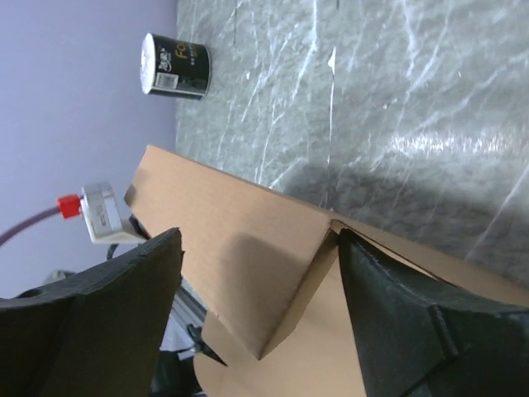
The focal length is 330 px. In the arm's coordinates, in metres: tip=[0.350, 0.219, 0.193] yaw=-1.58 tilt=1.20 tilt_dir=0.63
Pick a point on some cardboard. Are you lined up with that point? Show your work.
Cardboard: at (259, 247)
Spot straight below the gripper: (258, 237)
Offset right in the picture ≈ 0.006 m
Offset up in the picture ≈ -0.003 m
Picture right, in the arm's axes = (cos(yaw), sin(yaw)) = (cos(-1.58), sin(-1.58)) = (-0.009, -1.000)
Picture up, in the arm's axes = (-sin(yaw), cos(yaw)) = (1.000, -0.009)
Move = offset right × picture right + offset up × picture up = 0.006 × (-0.009, -1.000) + (-0.003) × (1.000, -0.009) = (-0.003, -0.006) m
New position = tip + move = (0.350, 0.219) + (-0.003, -0.006) = (0.347, 0.213) m
Distance to move = √((-0.003)² + (-0.006)²) = 0.007 m
Lined up (within 0.02 m)? 0.007 < 0.02, so yes
